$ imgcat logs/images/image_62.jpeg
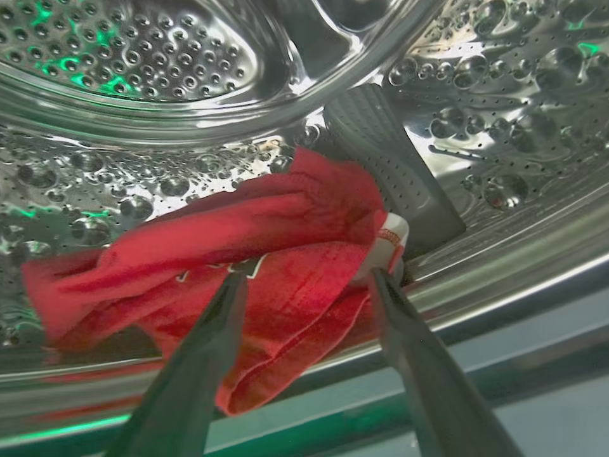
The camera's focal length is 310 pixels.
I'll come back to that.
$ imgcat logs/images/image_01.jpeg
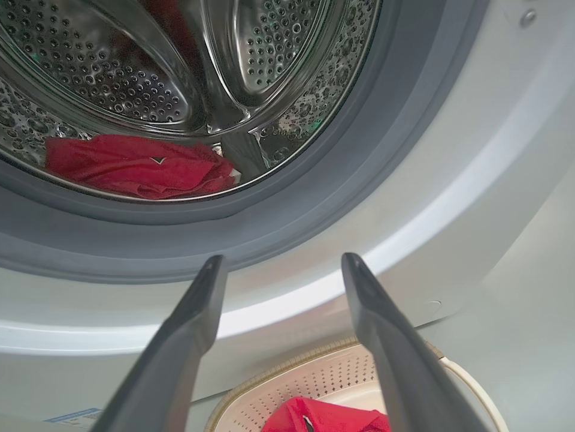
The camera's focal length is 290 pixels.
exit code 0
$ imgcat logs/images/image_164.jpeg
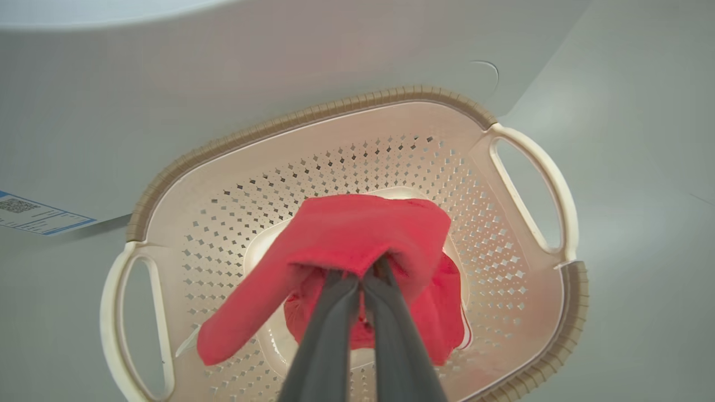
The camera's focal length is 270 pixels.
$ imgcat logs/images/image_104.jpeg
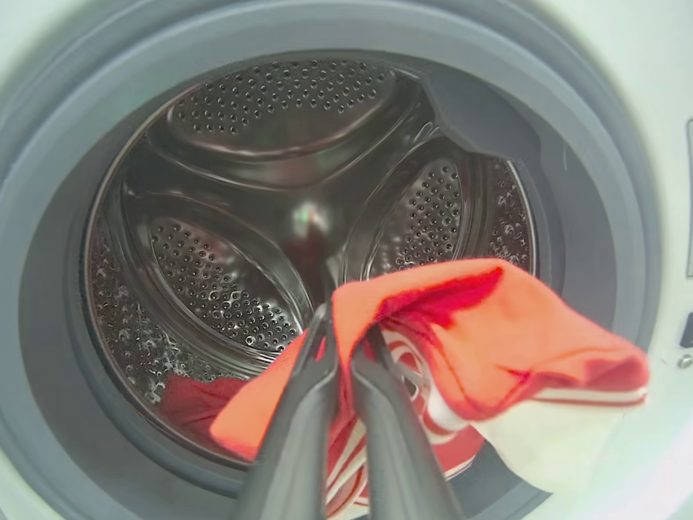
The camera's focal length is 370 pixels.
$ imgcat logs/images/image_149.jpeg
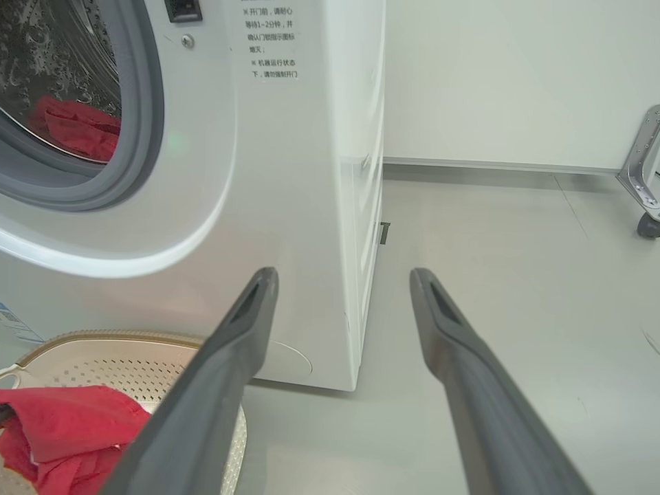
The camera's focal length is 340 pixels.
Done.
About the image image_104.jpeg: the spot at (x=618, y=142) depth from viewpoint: 0.14 meters.
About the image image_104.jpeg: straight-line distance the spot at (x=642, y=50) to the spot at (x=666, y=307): 0.11 meters.
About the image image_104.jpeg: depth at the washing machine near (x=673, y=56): 0.14 meters.
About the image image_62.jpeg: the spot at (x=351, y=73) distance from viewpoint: 0.29 meters.
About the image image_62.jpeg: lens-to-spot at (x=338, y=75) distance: 0.29 meters.
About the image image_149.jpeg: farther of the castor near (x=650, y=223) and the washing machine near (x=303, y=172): The castor.
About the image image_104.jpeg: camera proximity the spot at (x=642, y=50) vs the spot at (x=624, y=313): The spot at (x=642, y=50).
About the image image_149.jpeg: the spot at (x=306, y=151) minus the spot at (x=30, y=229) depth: -0.12 meters.
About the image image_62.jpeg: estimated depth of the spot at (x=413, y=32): 0.26 meters.
